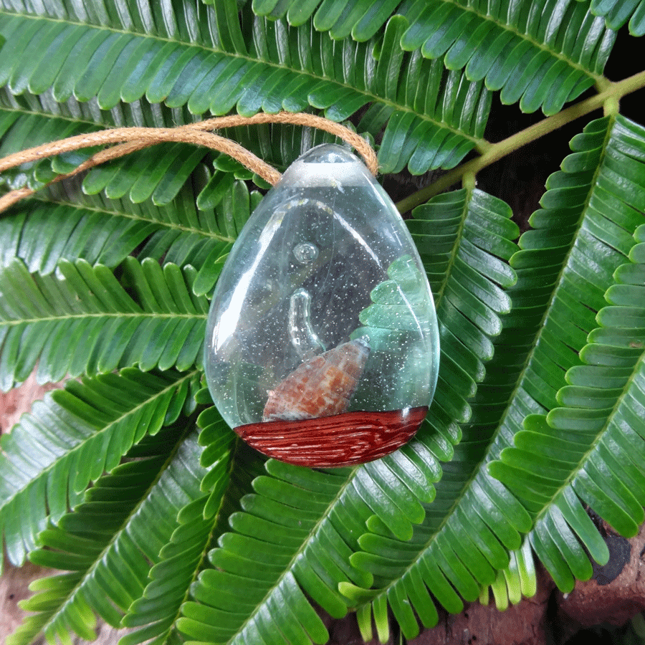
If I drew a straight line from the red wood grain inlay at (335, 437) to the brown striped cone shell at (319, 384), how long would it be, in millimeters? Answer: 8 mm
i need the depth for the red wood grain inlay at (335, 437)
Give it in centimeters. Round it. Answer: 11 cm
